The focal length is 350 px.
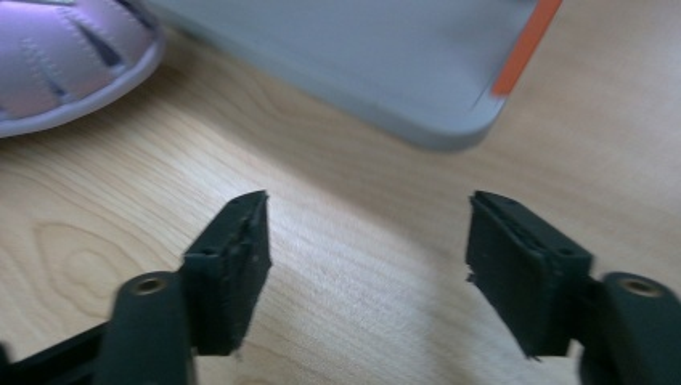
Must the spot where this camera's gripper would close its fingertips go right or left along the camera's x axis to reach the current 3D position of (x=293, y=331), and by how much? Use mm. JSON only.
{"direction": "left", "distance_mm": 24}

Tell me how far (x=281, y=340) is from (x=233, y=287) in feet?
0.162

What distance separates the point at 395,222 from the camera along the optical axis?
0.419 ft

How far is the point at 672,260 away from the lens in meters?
0.118

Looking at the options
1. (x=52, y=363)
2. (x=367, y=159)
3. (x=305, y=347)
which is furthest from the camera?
(x=367, y=159)

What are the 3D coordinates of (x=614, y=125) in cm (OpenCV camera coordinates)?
(11.7, -2.8, 14.8)

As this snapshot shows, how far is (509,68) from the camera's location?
0.444 ft

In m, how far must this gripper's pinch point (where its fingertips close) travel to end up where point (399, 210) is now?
0.022

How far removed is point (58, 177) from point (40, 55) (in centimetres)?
4.8

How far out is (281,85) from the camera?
16.4 cm

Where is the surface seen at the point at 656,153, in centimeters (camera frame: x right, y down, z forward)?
(12.8, -1.6, 14.1)

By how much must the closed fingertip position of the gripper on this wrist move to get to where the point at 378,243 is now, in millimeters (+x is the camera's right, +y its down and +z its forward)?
(5, 11, 12)

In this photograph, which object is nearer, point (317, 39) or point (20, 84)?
point (20, 84)

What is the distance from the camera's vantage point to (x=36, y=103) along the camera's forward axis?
0.125 metres

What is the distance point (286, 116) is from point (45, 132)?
4.23 inches

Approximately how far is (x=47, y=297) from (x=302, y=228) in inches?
3.49

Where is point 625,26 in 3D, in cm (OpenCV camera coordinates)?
(14.9, -8.6, 18.1)

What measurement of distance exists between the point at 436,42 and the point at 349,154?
2.86 inches

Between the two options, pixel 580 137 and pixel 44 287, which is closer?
pixel 44 287

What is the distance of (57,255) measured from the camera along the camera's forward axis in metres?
0.125

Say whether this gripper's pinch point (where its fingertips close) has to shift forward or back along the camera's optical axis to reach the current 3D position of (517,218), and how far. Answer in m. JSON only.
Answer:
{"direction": "back", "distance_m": 0.034}

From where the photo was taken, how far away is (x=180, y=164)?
0.470ft

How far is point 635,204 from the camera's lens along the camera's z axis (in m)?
0.129

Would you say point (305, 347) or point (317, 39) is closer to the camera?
point (305, 347)

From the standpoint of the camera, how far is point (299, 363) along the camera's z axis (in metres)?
0.105

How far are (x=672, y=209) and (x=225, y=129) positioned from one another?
0.177 m

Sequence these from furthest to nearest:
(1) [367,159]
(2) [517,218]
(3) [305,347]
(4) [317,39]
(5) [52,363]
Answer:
(4) [317,39], (1) [367,159], (3) [305,347], (2) [517,218], (5) [52,363]
